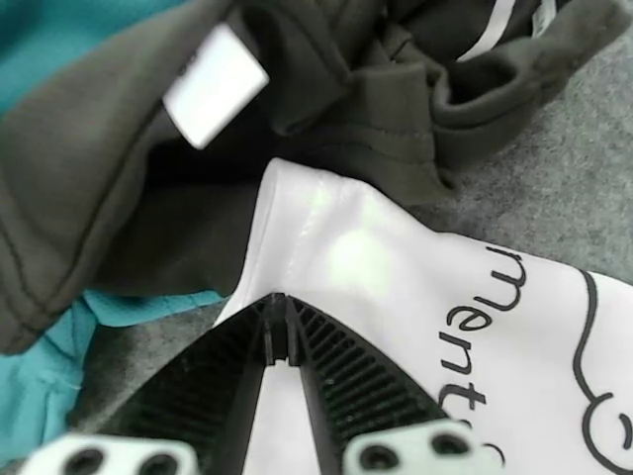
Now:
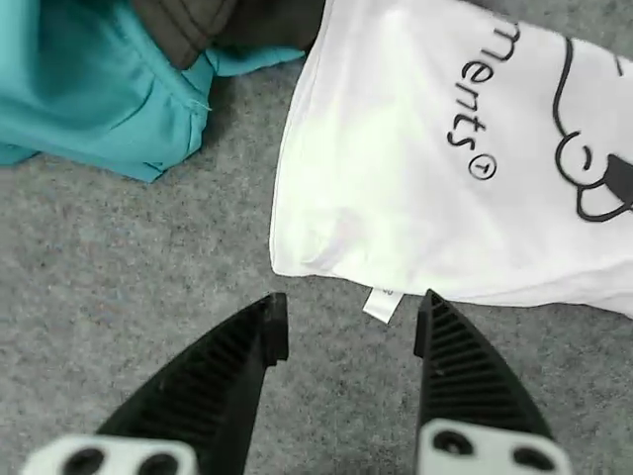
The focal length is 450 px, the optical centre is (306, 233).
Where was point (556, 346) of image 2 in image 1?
out of view
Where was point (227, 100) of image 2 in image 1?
[122, 350]
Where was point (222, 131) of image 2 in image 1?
[110, 394]
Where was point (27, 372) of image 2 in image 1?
out of view
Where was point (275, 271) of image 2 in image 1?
out of view
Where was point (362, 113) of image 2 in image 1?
hidden
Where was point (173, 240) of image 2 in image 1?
out of view
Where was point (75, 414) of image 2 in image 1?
out of view
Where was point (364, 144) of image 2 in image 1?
hidden
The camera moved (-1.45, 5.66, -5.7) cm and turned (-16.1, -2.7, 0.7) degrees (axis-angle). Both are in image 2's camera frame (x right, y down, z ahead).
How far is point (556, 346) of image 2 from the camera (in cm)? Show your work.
Same point in image 1: out of view, so can't triangulate
Estimated depth ≈ 24.4 cm
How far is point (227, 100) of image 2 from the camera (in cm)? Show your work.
Same point in image 1: (122, 350)
Lens distortion: small
With the camera's turn undone = (122, 350) rotated by (16.1, 2.7, -0.7) degrees = (152, 222)
Shift in y = 222 - 100 = 122 px
Pixels from centre = 222 - 233 = -11 px
Depth = (focal length * move down - pixels from centre * move ahead) / shift = (450 * 5.66 - (-11) * (-5.7)) / 122 = (2547 - 62.7) / 122 = 2484.3 / 122 = 20.4 cm
